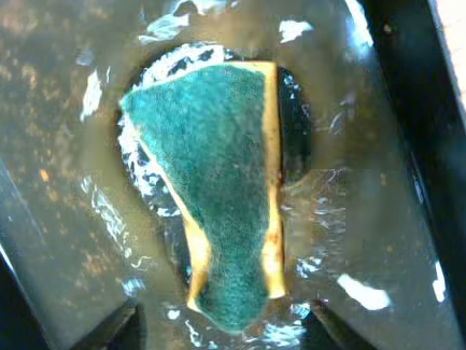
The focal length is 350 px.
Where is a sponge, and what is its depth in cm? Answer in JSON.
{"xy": [201, 115], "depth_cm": 10.8}
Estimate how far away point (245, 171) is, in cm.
11.2
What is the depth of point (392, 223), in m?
0.135
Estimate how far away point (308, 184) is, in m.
0.136
